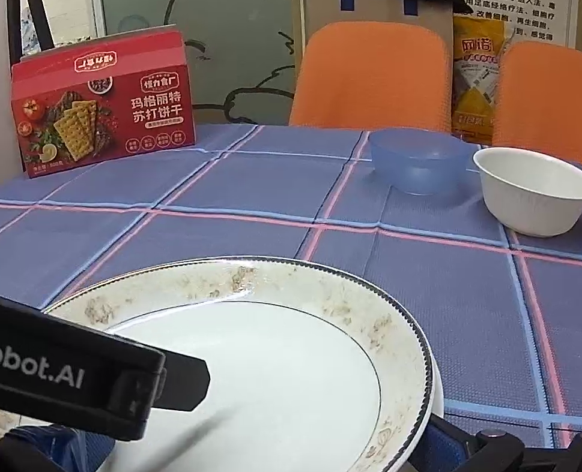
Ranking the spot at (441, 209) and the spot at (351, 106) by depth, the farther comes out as the spot at (351, 106).
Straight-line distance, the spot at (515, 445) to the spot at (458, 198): 0.352 m.
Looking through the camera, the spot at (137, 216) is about 0.388 m away.
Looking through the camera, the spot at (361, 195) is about 0.410 m away.
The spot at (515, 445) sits 0.079 m from the camera.
